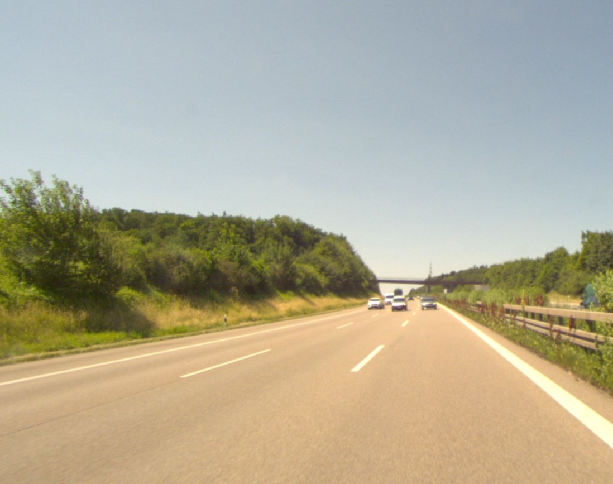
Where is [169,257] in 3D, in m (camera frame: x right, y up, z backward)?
(-9.43, -1.36, -41.88)

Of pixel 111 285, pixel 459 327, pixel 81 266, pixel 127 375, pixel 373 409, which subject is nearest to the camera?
pixel 373 409

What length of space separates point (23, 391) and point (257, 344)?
10006 mm

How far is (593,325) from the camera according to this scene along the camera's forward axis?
30.5 ft

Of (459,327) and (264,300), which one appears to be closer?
(459,327)

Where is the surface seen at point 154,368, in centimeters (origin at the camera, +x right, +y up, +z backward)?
(-390, -351, -1503)

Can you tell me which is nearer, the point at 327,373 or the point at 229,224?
the point at 327,373

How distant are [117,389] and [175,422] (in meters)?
4.12

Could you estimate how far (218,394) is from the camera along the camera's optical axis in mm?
9951

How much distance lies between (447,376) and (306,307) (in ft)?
169

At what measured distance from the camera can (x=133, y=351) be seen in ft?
70.3

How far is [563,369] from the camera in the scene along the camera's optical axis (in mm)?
9198

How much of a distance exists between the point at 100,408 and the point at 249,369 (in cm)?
447

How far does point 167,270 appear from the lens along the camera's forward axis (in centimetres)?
4009

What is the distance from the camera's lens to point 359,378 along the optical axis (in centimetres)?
1060

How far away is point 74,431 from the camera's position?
25.6ft

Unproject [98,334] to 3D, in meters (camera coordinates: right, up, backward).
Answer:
(-9.57, -4.70, -27.74)

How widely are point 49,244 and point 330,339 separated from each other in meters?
15.7

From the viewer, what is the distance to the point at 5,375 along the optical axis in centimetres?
1555

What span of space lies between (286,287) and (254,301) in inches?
764

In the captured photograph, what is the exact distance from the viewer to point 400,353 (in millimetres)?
14807

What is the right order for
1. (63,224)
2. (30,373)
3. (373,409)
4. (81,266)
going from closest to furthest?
1. (373,409)
2. (30,373)
3. (63,224)
4. (81,266)

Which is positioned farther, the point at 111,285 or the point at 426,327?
the point at 111,285
